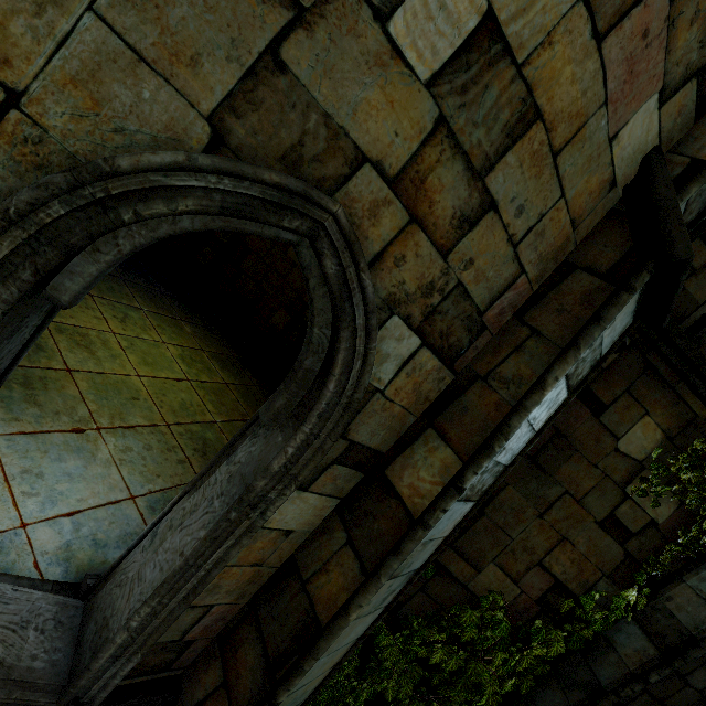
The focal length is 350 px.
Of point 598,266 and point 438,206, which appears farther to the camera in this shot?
point 598,266

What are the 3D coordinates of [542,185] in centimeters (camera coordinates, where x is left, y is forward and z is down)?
(-116, 216, -102)

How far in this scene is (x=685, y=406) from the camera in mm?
4250

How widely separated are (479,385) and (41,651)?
12.6ft

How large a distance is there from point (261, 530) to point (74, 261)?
2.09 metres

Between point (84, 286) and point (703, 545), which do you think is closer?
point (84, 286)

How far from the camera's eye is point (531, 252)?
2434 mm

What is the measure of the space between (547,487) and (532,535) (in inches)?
25.7

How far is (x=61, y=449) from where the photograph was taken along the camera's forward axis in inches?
166

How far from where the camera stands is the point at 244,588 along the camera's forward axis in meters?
2.93

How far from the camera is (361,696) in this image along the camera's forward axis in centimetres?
388

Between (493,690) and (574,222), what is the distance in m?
5.22

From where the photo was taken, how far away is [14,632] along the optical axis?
262 centimetres

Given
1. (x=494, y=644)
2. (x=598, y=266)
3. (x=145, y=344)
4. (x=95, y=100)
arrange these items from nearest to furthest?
1. (x=95, y=100)
2. (x=598, y=266)
3. (x=494, y=644)
4. (x=145, y=344)

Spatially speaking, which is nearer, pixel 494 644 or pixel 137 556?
pixel 137 556

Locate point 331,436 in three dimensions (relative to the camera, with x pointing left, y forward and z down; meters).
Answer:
(0.14, 2.29, 0.54)

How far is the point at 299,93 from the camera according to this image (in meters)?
1.54

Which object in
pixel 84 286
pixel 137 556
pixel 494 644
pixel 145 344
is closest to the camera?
pixel 84 286

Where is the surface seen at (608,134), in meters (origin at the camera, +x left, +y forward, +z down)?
(-1.59, 2.20, -1.36)

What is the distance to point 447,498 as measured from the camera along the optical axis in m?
2.38

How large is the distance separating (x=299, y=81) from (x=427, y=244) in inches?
38.8

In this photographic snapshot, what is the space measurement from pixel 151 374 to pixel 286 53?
6.32m

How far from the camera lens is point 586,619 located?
438 centimetres
